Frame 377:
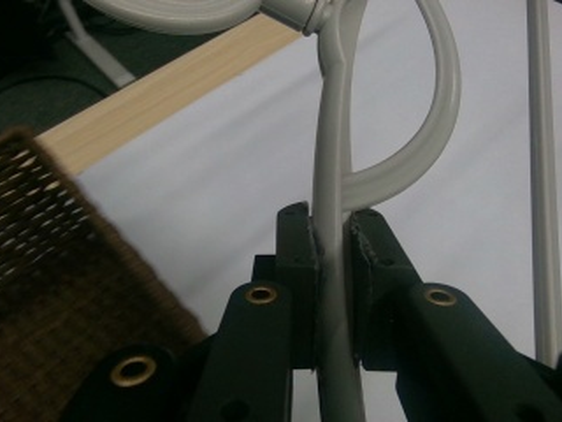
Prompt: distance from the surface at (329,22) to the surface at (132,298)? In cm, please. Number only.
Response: 24.8

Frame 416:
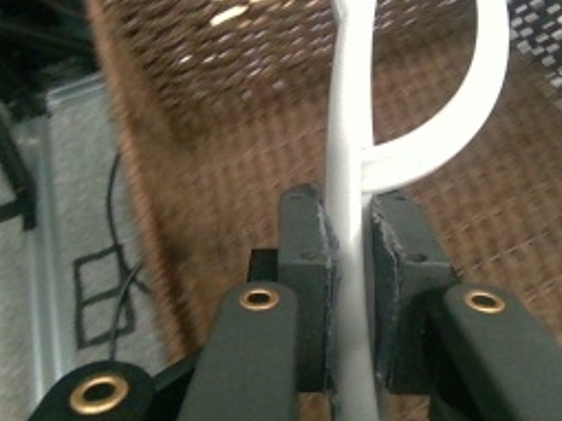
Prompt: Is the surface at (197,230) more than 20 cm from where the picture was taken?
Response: Yes.

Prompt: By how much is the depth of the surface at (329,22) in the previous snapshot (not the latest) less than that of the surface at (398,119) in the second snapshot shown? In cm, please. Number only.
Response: 17.5

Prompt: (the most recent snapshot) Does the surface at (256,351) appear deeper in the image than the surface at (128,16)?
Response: No.

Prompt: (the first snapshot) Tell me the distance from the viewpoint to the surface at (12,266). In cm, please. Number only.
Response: 29.6

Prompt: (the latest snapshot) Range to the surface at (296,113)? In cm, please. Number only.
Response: 32.9

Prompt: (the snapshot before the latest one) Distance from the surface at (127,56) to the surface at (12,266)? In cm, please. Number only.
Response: 142.8

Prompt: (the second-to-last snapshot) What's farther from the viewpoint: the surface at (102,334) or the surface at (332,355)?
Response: surface at (102,334)

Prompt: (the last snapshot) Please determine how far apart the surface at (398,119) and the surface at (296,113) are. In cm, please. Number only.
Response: 6.9

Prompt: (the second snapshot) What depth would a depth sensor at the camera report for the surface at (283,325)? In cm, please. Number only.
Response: 6.7

